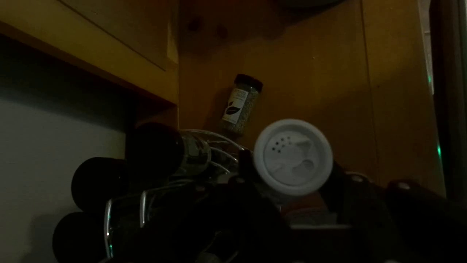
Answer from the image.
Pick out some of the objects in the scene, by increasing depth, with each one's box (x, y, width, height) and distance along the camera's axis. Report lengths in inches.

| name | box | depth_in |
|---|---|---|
| dark round object | [126, 123, 59, 67] | 7.8 |
| dark round object | [71, 157, 57, 59] | 8.2 |
| dark round object | [52, 212, 54, 51] | 8.2 |
| spice jar | [221, 74, 42, 61] | 15.7 |
| dark round object | [234, 74, 29, 19] | 15.8 |

